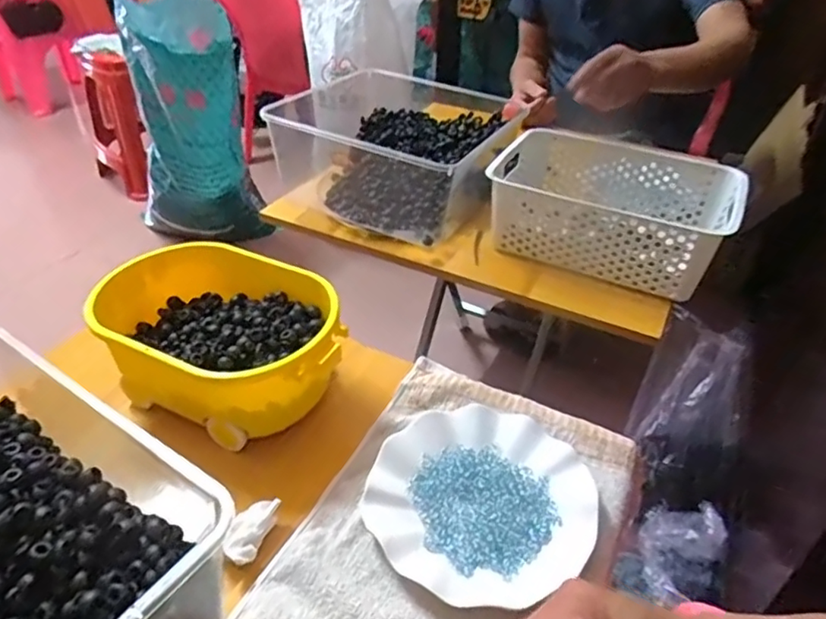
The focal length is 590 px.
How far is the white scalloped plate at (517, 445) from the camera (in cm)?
49.3
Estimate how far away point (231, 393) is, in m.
0.530
